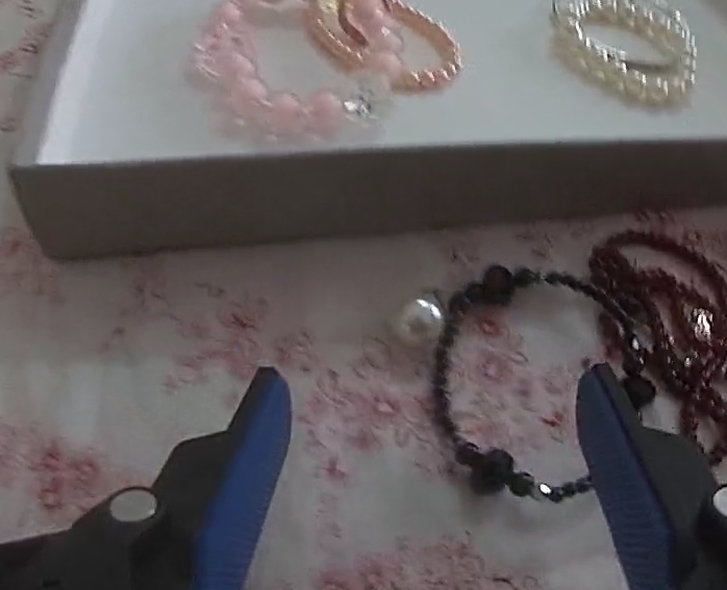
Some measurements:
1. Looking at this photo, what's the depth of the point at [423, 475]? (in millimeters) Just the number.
141
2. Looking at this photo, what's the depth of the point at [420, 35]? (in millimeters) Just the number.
236
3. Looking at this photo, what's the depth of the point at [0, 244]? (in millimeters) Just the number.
166
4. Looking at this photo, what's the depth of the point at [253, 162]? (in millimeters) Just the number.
146
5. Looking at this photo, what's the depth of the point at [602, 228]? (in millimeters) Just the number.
188
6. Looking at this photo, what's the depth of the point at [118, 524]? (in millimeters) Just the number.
76
